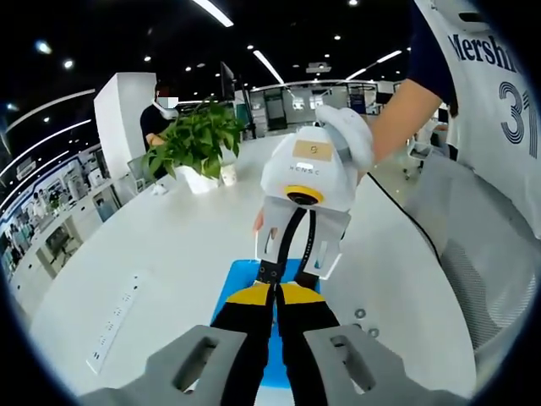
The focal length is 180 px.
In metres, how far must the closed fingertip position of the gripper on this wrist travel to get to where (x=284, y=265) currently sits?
0.053

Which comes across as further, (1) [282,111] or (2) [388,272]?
(1) [282,111]

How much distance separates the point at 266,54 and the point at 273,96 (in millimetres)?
1771

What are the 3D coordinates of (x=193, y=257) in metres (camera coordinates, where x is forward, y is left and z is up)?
(0.335, 0.165, -0.112)

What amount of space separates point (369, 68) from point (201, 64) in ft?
15.311

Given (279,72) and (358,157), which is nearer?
(358,157)

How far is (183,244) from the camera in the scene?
14.80 inches

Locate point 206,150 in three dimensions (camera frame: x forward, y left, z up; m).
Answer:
(0.526, 0.213, 0.173)

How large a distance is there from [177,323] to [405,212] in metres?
0.512

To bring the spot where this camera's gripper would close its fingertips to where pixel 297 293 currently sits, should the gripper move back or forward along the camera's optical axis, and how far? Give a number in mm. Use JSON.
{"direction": "back", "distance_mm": 18}

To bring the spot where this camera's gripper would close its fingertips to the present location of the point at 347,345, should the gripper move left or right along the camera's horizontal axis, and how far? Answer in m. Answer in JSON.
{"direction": "right", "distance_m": 0.023}

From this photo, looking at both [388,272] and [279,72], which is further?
[279,72]

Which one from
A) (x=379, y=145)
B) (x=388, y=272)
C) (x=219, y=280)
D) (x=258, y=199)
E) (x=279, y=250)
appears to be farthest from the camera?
(x=258, y=199)

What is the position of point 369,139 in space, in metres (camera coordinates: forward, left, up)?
(0.106, -0.068, 0.045)

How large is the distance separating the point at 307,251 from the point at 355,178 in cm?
7.7

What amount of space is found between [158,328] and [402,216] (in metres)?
0.534

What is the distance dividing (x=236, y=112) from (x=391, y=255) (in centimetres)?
174.4

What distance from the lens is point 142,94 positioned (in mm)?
2037

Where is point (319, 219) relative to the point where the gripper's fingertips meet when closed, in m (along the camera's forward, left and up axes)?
(0.042, -0.039, 0.045)

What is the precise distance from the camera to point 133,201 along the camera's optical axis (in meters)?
0.744

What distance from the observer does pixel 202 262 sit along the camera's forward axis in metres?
0.321

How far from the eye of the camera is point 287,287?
110mm

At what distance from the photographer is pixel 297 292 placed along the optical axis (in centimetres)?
10.0

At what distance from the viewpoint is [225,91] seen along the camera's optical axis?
1336 mm

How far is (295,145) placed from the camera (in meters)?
0.110

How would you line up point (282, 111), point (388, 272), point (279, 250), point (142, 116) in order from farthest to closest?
point (282, 111)
point (142, 116)
point (388, 272)
point (279, 250)

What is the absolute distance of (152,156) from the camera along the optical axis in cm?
48.2
